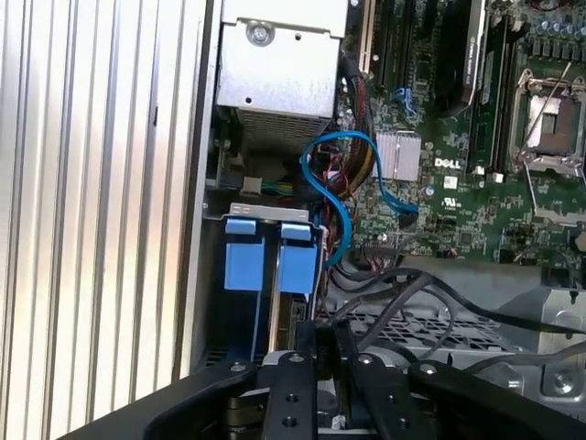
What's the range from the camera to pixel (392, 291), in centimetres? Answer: 35.5
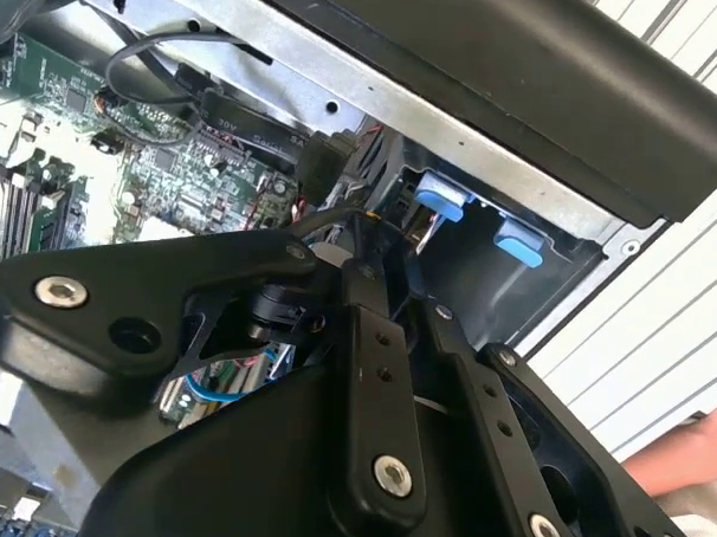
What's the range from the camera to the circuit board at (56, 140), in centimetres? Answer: 29.7
